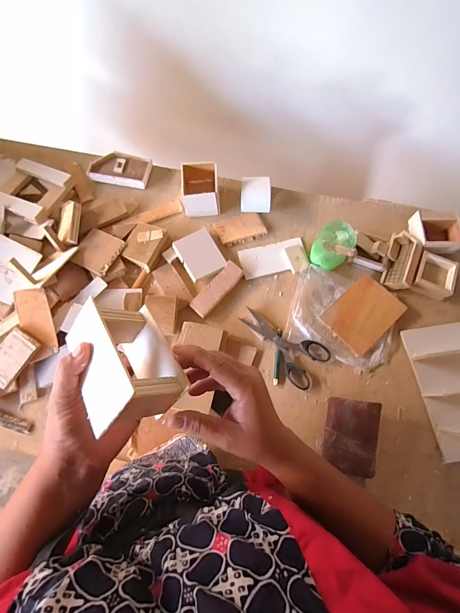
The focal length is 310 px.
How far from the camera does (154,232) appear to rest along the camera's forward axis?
0.53m

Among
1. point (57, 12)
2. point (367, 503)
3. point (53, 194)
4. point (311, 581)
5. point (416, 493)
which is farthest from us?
point (57, 12)

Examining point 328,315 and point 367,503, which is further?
point 328,315

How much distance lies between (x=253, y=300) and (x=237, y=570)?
370mm

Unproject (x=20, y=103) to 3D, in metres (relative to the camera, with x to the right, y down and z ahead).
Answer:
(-0.684, -0.664, 1.001)

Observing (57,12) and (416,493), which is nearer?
(416,493)

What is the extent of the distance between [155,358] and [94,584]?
0.569 feet

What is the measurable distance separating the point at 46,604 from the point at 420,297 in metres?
0.61

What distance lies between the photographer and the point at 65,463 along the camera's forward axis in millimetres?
270

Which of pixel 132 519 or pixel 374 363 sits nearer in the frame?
pixel 132 519

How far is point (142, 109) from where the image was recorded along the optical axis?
96.6cm

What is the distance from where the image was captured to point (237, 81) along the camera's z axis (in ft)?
2.97

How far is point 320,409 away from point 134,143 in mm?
1002

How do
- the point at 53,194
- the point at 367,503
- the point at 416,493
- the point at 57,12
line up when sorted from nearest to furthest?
the point at 367,503, the point at 416,493, the point at 53,194, the point at 57,12

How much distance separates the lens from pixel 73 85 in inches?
35.87

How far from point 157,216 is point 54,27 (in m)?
0.73

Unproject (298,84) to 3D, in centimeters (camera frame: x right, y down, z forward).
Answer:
(19.3, -62.4, 86.2)

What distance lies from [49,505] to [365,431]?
1.264 ft

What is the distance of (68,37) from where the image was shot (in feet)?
2.75

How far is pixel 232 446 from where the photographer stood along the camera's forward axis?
284 mm

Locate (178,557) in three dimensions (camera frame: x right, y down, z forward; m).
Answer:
(-0.040, 0.195, 0.238)

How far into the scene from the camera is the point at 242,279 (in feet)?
1.76

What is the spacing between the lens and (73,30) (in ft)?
2.70
